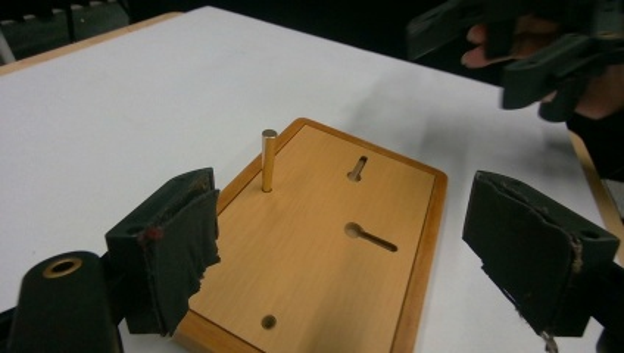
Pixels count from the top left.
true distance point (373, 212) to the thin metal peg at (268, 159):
6.9 cm
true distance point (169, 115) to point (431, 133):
23.8 cm
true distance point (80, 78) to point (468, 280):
35.5 cm
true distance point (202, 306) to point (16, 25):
236.9 cm
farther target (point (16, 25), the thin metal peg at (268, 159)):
Point (16, 25)
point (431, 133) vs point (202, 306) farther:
Point (431, 133)
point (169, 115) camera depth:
26.8 cm
